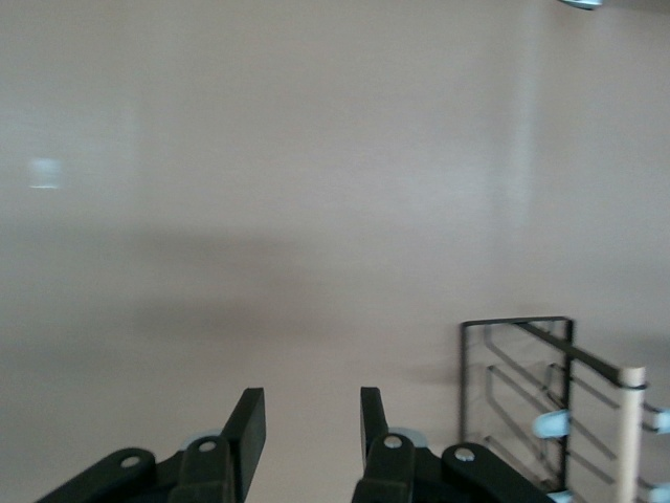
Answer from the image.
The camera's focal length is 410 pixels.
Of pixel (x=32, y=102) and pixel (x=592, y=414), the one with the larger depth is pixel (x=592, y=414).
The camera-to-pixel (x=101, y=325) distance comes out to 441 millimeters.
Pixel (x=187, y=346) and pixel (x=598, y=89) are 539 millimeters apart.
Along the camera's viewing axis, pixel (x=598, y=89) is 447 millimeters out.
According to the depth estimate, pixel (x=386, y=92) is 432 millimeters from the camera.
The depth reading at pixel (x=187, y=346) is 450 millimeters.
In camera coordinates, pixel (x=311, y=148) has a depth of 434 millimeters.
